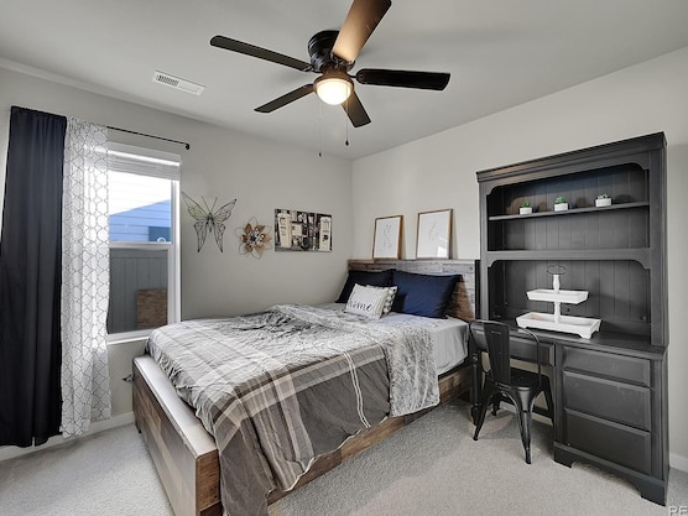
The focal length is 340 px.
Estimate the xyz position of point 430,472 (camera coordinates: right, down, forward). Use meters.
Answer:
(0.54, 1.33, 2.08)

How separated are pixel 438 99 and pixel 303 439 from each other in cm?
263

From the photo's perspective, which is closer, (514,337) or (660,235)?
(660,235)

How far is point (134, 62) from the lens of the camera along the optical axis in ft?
7.46

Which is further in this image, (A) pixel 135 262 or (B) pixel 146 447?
(A) pixel 135 262

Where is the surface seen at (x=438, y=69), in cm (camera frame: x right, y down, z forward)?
(65, -129, 231)

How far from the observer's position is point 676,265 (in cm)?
208

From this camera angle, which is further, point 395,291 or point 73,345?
point 395,291

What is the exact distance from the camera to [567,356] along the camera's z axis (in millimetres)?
2123

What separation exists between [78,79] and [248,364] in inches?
97.4

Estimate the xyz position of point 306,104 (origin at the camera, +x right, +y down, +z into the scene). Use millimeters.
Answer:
(-313, -1287, 2844)

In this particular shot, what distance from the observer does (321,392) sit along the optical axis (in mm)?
1819

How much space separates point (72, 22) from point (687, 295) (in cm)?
395

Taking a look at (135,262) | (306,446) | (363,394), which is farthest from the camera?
(135,262)

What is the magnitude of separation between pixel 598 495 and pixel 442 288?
172 cm

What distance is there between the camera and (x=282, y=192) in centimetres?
382

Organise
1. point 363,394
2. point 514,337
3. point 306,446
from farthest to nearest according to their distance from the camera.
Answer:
1. point 514,337
2. point 363,394
3. point 306,446

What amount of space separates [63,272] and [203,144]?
157cm

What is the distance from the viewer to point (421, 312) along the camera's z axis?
3.10 meters

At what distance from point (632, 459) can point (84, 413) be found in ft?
11.7

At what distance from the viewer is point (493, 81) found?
2446 mm

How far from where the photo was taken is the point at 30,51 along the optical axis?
218 cm

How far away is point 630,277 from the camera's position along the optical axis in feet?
7.54
